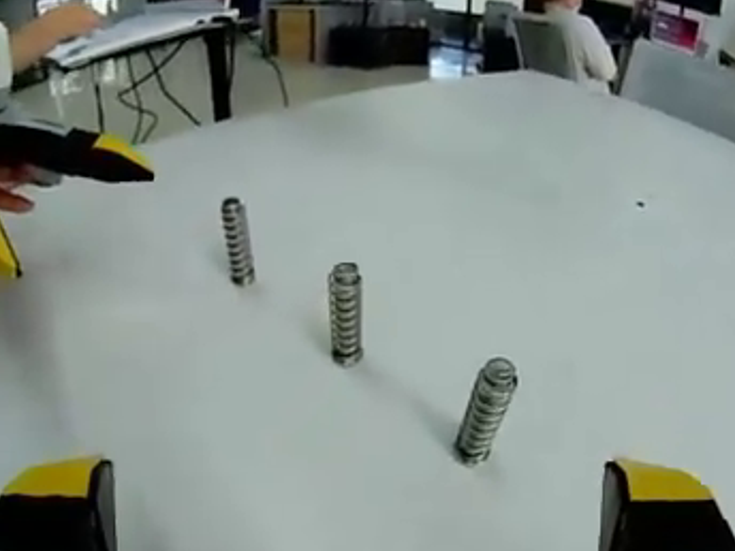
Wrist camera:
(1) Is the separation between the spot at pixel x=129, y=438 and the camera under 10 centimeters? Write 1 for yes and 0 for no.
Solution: 0
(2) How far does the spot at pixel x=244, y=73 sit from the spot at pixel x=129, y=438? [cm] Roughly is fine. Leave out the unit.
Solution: 459
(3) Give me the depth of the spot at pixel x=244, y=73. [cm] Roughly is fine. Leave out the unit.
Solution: 411
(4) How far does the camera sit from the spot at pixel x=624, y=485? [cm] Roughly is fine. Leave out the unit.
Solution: 8
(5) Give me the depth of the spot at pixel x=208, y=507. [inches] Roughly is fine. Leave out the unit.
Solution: 6
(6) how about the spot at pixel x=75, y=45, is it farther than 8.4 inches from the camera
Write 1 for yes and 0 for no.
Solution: 1
